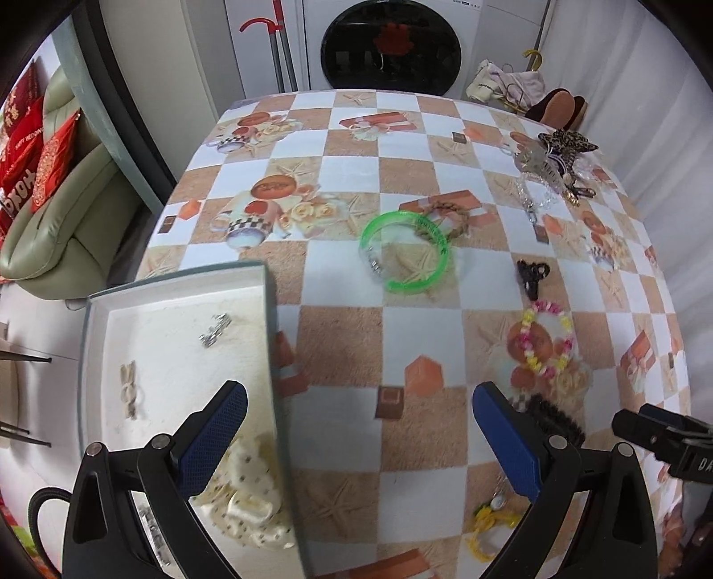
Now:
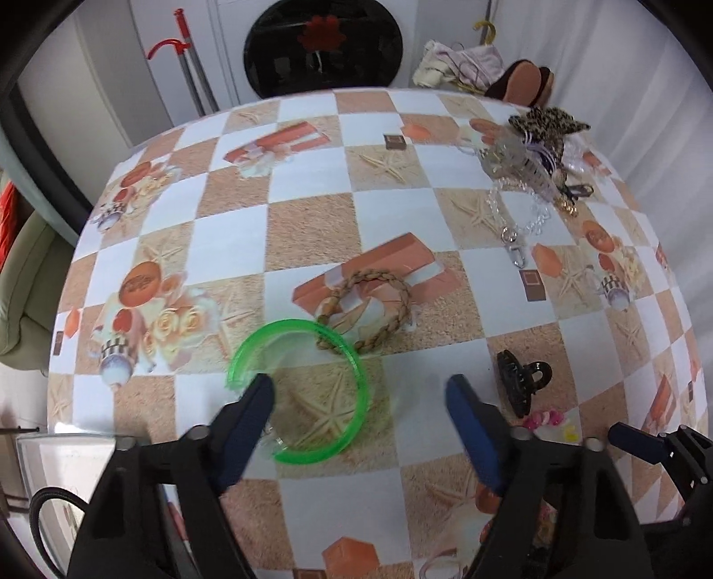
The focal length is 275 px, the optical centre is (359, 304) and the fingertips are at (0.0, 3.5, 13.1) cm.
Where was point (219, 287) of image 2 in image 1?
[347, 195]
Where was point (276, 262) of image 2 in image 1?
[387, 189]
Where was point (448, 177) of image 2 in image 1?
[493, 165]
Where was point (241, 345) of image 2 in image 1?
[366, 227]
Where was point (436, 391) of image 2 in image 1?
[482, 271]
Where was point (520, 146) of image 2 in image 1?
[542, 154]
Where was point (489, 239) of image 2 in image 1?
[515, 203]
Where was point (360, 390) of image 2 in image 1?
[442, 256]
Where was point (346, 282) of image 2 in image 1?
[431, 205]
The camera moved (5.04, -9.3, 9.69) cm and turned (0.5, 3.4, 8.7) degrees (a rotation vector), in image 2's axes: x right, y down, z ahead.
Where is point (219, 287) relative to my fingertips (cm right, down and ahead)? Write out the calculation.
Match in image 1: (347, 195)
Lens distortion: too large to triangulate
Depth by eye ≈ 16.8 cm
Right of the camera ≈ -9.5 cm
Down from the camera ≈ -1.1 cm
From the fingertips = (right, down, depth) - fingertips = (-9.5, -1.1, 16.8) - (0.0, 3.5, 13.1) = (-9.5, -4.6, 3.7) cm
Would closing now pinch that exact spot? no
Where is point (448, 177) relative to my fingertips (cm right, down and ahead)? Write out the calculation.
Match in image 1: (493, 165)
Lens distortion: too large to triangulate
Depth by eye ≈ 21.2 cm
Right of the camera ≈ 7.8 cm
Down from the camera ≈ -11.1 cm
From the fingertips = (right, down, depth) - fingertips = (7.8, -11.1, 21.2) - (0.0, 3.5, 13.1) = (7.8, -14.6, 8.1) cm
Would closing now pinch that exact spot? no
